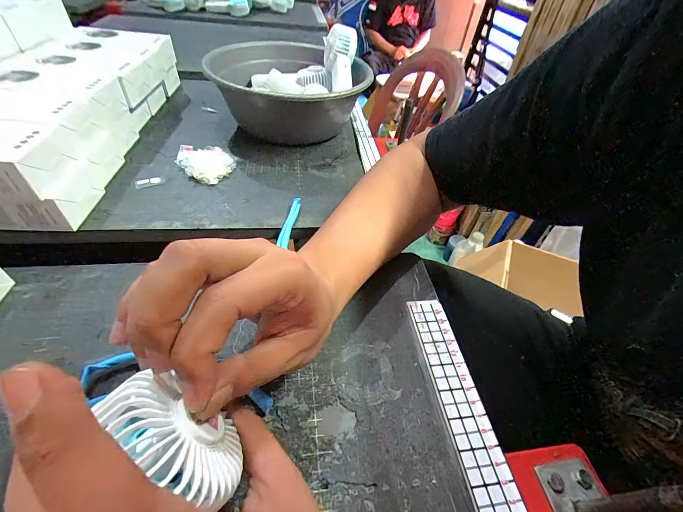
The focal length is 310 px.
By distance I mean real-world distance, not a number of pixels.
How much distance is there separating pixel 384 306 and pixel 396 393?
0.255ft

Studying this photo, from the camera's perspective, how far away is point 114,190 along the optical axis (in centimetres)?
36.4

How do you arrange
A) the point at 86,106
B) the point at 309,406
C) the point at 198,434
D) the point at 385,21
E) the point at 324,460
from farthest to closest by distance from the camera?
the point at 385,21
the point at 86,106
the point at 309,406
the point at 324,460
the point at 198,434

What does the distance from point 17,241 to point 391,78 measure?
1.10 meters

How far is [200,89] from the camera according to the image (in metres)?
0.60

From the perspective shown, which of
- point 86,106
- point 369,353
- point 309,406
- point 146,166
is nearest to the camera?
point 309,406

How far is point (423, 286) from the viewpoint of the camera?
12.14 inches

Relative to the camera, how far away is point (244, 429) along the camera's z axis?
0.522ft

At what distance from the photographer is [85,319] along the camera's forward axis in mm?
255

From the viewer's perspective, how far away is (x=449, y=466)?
205 millimetres

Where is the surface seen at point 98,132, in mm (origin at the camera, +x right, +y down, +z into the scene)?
(-281, -143, 362)

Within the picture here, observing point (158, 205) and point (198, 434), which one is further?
point (158, 205)

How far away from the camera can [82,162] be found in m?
0.33

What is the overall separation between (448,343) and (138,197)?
14.49 inches

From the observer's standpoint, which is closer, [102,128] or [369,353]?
[369,353]

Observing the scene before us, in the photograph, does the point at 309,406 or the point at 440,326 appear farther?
the point at 440,326

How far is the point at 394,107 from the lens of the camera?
2.03 meters

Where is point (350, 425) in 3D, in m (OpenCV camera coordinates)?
(0.006, 0.118, 0.217)

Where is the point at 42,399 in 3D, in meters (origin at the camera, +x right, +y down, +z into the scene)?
(-0.076, 0.036, 0.079)

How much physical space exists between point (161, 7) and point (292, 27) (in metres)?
0.43

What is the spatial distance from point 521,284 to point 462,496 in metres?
0.80

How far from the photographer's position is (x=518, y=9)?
1.79 meters

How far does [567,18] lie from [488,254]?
2.460 feet
